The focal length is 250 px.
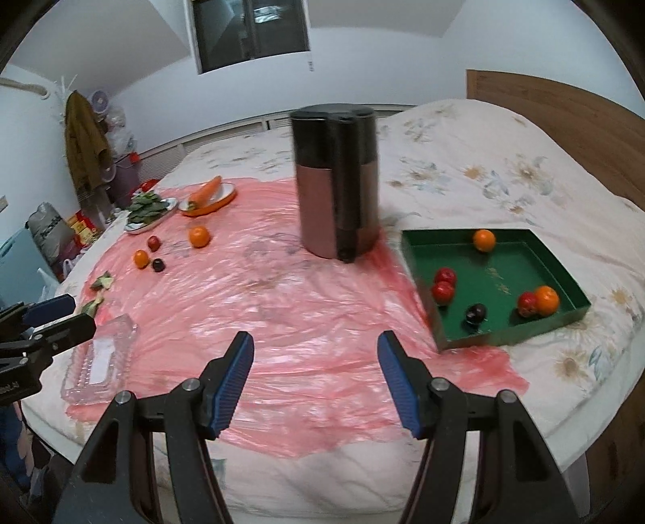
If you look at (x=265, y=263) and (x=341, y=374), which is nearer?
(x=341, y=374)

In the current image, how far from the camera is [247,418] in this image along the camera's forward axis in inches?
7.98

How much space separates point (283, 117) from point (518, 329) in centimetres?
211.1

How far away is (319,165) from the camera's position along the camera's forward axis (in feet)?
1.053

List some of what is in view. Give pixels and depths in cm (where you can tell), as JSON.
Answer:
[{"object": "tall black-and-copper kettle", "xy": [337, 181]}, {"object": "clear plastic box", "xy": [103, 355]}, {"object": "dark plum", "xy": [476, 313], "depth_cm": 24.9}, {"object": "green tray", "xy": [500, 266], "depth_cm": 33.5}]

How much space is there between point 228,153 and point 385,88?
1447 mm

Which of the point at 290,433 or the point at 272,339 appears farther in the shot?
the point at 272,339

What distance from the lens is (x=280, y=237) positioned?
458mm

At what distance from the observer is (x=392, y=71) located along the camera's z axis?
145.8cm

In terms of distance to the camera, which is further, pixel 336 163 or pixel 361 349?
pixel 336 163

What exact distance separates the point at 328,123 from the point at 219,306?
0.277 metres

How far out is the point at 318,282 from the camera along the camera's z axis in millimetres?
354

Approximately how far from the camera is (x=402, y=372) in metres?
0.082

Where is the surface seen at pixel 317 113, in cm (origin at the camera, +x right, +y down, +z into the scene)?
(0.3, -20.6, 28.0)

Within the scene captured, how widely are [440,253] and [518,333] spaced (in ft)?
0.636

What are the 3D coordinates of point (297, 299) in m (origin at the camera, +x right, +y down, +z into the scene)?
(-0.024, 0.038, 0.329)

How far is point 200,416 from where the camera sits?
0.205ft

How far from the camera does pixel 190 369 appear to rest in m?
0.245
